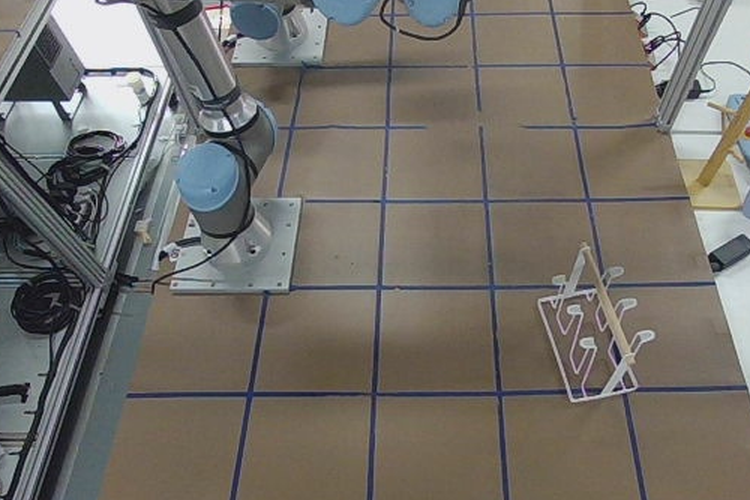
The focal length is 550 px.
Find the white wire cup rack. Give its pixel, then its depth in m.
(594, 359), 1.087 m
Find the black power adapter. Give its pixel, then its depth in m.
(720, 257), 1.280 m
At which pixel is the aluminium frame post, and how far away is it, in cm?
(686, 75), 126.8 cm
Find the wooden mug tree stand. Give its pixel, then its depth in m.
(719, 182), 1.402 m
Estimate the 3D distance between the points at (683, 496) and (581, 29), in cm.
132.7
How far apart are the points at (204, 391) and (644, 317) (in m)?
0.890
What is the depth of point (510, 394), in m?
1.059
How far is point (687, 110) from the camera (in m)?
1.556
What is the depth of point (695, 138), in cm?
150.3
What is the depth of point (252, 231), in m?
1.149
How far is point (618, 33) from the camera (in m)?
1.618
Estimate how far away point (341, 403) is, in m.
1.055
